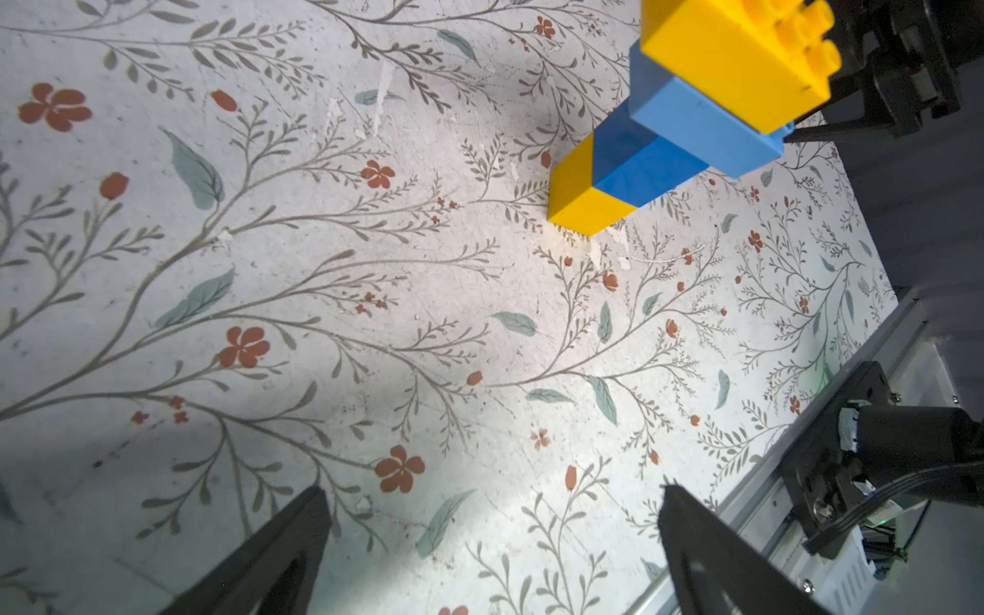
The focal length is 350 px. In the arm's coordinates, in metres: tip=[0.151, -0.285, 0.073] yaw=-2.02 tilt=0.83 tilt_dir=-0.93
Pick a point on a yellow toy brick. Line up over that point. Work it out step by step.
Yellow toy brick: at (746, 49)
Going straight down, the gripper lands at: (427, 466)
Gap right in the image: about 0.055 m
Gap up in the image: about 0.119 m
Image right, in the arm's axes = (cos(yaw), sin(yaw)) = (cos(-2.02), sin(-2.02)) = (-0.434, -0.901)
Image up, in the arm's axes = (-sin(yaw), cos(yaw)) = (0.901, -0.434)
Move = gap right * image right + gap up * image up = 0.055 * (-0.434, -0.901) + 0.119 * (0.901, -0.434) = (0.083, -0.101) m
Goal = tip + move = (0.151, -0.285) + (0.083, -0.101) = (0.234, -0.386) m
Length of the move = sqrt(0.083^2 + (-0.101)^2) = 0.131 m
Lined up already (within 0.02 m)? 0.131 >= 0.02, so no
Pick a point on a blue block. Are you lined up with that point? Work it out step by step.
Blue block: at (668, 105)
Going straight down, the gripper lands at: (427, 466)
Gap right in the image: about 0.054 m
Gap up in the image: about 0.120 m
Image right, in the arm's axes = (cos(yaw), sin(yaw)) = (cos(-2.02), sin(-2.02)) = (-0.434, -0.901)
Image up, in the arm's axes = (-sin(yaw), cos(yaw)) = (0.901, -0.434)
Move = gap right * image right + gap up * image up = 0.054 * (-0.434, -0.901) + 0.120 * (0.901, -0.434) = (0.085, -0.101) m
Goal = tip + move = (0.151, -0.285) + (0.085, -0.101) = (0.236, -0.386) m
Length of the move = sqrt(0.085^2 + (-0.101)^2) = 0.132 m
Lined up (within 0.02 m)? 0.132 >= 0.02, so no
